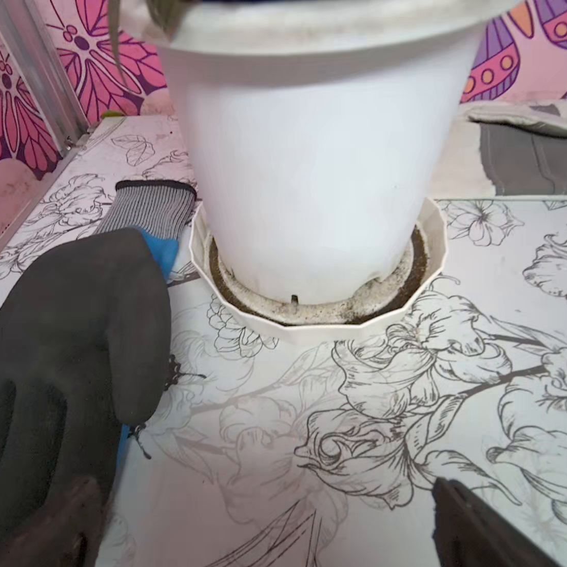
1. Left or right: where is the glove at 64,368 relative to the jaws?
left
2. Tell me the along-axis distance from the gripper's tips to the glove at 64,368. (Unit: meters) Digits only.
0.077
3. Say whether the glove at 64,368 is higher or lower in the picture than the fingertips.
higher
